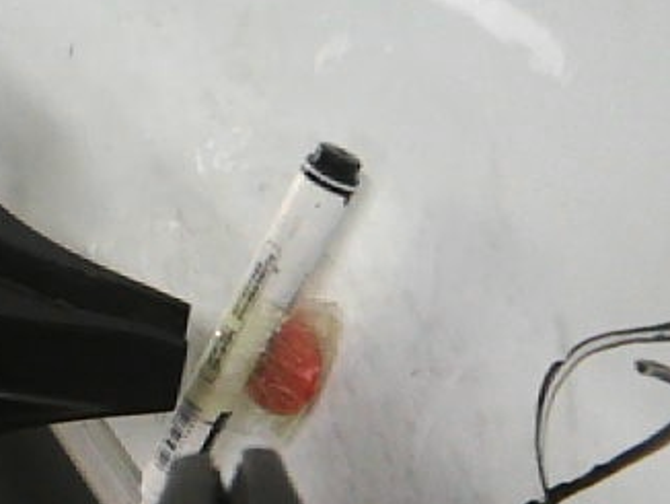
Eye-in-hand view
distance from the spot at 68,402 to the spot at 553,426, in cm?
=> It comes to 11.6 centimeters.
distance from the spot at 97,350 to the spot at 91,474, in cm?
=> It comes to 13.3 centimeters.
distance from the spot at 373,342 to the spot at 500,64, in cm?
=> It comes to 8.1 centimeters.
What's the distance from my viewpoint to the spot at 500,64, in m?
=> It's roughly 0.254 meters from the lens.
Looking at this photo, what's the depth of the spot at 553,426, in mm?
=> Around 245 millimeters.
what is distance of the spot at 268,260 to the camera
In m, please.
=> Estimated at 0.268 meters.
